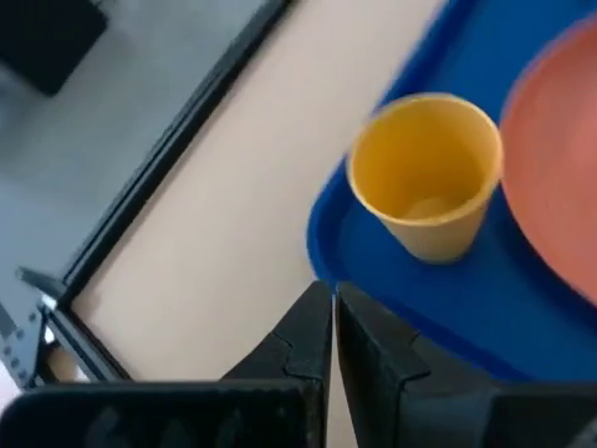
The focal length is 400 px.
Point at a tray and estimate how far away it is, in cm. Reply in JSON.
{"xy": [493, 305], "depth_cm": 31.4}
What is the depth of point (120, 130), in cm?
211.7
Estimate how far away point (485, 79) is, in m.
0.390
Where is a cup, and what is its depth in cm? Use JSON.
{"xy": [425, 153], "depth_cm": 29.4}
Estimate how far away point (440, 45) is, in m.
0.411
